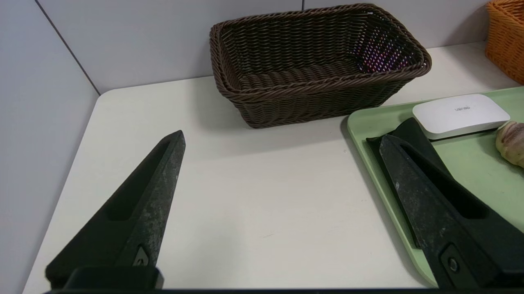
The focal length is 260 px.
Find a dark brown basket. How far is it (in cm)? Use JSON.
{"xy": [312, 64], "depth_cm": 50.8}
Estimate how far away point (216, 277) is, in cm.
28.7
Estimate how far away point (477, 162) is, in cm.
36.0
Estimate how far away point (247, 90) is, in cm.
33.0
